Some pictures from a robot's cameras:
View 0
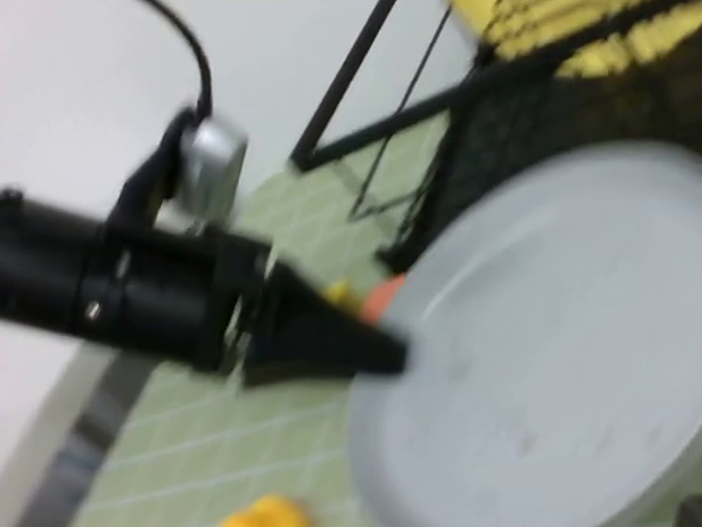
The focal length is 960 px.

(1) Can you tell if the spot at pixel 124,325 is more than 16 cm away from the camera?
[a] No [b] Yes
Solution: b
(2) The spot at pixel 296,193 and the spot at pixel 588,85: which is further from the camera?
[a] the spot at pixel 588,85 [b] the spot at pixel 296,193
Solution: b
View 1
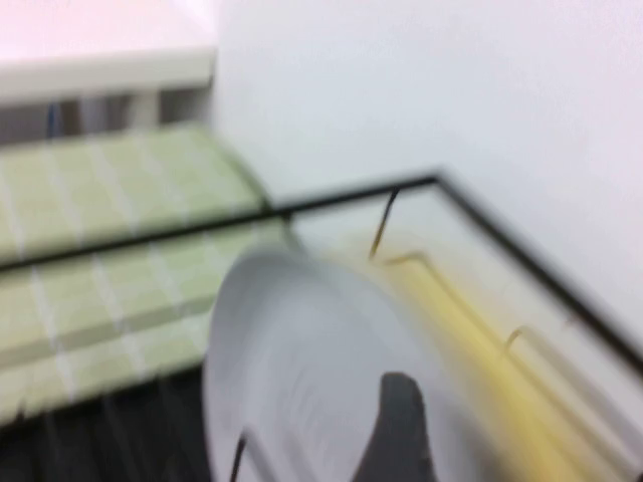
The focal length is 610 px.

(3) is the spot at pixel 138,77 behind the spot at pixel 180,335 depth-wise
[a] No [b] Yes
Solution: b
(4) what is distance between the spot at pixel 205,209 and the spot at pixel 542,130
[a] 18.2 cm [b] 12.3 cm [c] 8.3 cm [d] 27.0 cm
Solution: d
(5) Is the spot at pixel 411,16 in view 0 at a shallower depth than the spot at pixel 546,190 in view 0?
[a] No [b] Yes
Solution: a
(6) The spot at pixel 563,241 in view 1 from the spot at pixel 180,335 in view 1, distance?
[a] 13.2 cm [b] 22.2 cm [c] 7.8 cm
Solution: b
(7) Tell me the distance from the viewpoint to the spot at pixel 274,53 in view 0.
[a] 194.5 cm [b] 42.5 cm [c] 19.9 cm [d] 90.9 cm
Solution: d
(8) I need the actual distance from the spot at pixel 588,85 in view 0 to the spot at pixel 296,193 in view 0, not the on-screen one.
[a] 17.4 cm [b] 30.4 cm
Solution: b
